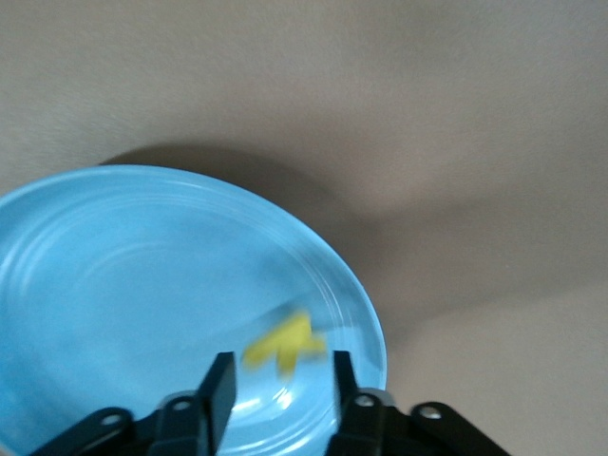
(1) Estimate the distance from the camera to the blue plate @ column 114, row 285. Tell me briefly.
Solution: About 16.8 cm.
(2) is the spot at column 422, row 55 further away than 30 cm from cam
Solution: no
(3) Tell which is farther away: the spot at column 83, row 399 or the spot at column 442, row 59. Answer in a sentence.
Solution: It would be the spot at column 83, row 399.
